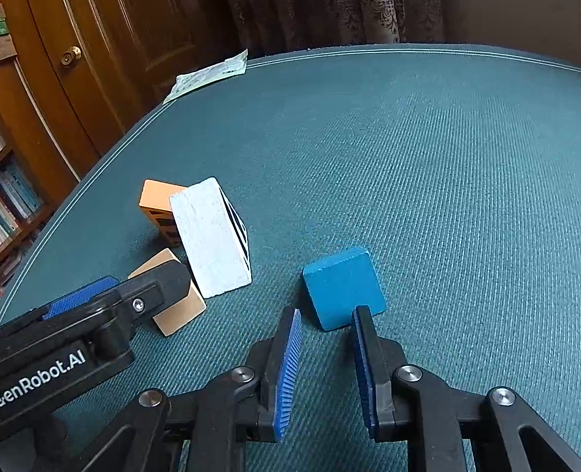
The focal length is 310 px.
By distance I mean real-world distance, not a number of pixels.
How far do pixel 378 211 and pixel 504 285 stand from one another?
0.258 feet

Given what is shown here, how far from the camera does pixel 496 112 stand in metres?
0.19

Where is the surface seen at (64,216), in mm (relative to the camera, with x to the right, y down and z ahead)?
(-285, -24, 312)

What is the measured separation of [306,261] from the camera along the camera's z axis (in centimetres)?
15.8

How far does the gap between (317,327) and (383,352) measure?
0.161ft

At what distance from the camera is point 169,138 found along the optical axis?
0.33m

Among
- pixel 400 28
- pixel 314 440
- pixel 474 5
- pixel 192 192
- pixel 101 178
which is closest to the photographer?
pixel 314 440

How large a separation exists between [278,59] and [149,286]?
16.14 inches

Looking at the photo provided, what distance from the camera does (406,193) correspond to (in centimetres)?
16.8

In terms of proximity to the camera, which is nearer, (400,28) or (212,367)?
(212,367)

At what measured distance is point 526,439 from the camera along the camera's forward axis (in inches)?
1.73

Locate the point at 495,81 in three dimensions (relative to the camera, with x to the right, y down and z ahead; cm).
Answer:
(19.4, -15.3, 22.4)

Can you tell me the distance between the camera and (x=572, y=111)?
168 millimetres

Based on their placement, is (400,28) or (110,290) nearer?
(110,290)

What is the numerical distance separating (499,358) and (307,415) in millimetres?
80

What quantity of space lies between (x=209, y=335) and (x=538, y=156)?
22.9cm

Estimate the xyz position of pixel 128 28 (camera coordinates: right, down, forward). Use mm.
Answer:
(-550, -658, 733)

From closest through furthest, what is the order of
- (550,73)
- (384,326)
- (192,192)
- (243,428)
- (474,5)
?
(243,428)
(384,326)
(192,192)
(550,73)
(474,5)

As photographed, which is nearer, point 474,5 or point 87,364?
point 87,364

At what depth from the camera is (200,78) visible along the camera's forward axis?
0.45 m

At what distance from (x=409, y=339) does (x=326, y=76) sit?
298 mm

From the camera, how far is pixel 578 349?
7.9 centimetres

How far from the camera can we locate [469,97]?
215 millimetres
